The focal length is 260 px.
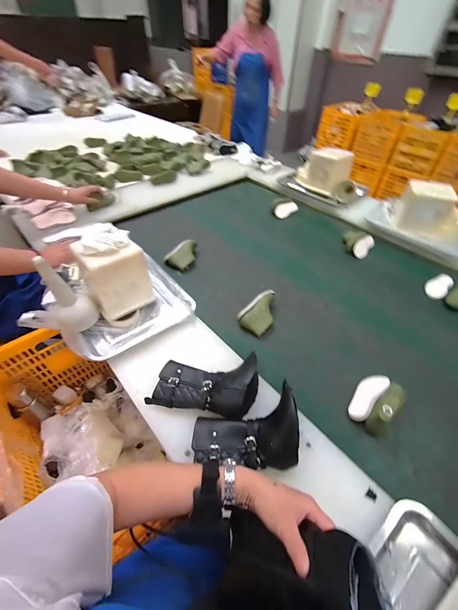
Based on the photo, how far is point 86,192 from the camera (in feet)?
3.59

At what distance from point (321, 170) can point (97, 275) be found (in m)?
1.11

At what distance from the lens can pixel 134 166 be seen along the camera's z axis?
143.1 cm

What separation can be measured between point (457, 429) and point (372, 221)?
30.99 inches

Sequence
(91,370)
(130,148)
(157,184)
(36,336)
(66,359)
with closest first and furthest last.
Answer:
(36,336)
(66,359)
(91,370)
(157,184)
(130,148)

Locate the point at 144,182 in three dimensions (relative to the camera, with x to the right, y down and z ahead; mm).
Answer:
(-421, -611, 1322)

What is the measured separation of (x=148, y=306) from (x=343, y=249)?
0.77 m

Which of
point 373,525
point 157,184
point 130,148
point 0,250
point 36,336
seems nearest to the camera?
point 373,525

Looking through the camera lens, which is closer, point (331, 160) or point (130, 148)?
point (331, 160)

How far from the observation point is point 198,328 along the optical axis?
2.222ft

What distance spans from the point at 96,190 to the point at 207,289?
2.334 ft

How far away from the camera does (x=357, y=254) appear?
99.4cm

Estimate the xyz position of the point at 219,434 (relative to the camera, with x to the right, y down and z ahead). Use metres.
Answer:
(-0.016, 0.235, 0.480)

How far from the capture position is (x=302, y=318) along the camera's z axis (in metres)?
0.81

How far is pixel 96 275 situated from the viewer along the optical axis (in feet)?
1.92

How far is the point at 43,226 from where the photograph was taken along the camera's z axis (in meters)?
1.00

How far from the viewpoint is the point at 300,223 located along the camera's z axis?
47.68 inches

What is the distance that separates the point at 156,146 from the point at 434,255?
1.57 meters

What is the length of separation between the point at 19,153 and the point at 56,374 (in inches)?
76.57

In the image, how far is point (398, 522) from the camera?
410 millimetres

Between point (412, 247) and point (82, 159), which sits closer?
point (412, 247)

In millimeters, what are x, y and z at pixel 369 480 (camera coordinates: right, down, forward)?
(251, 312, 471)
